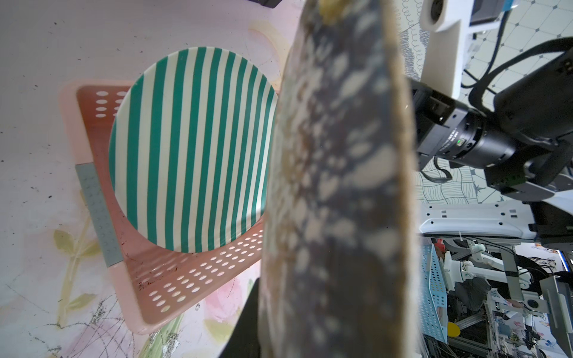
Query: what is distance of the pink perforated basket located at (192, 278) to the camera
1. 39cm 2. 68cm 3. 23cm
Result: 3
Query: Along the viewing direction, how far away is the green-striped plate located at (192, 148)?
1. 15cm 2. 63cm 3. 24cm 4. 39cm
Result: 3
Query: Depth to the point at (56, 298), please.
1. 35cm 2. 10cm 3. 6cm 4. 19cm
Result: 4
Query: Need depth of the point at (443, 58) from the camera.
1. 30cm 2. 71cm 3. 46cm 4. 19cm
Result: 4
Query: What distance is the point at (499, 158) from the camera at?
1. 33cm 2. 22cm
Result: 2
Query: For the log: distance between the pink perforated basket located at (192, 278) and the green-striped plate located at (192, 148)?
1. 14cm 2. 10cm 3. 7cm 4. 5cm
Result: 1
